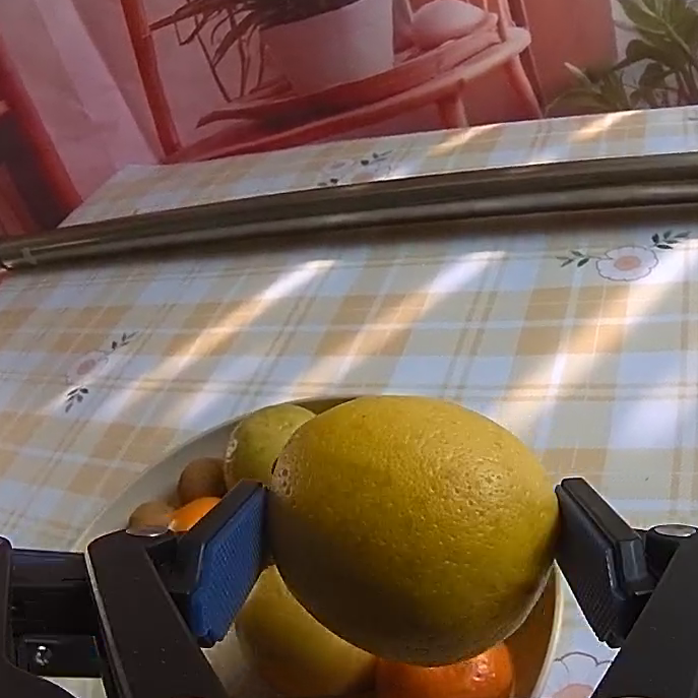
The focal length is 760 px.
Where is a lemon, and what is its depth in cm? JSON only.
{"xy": [409, 517], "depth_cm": 11.4}
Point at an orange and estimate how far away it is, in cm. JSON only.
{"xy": [484, 677], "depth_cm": 19.8}
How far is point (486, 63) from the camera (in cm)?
83.1
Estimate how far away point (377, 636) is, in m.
0.117
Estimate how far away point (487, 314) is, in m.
0.377
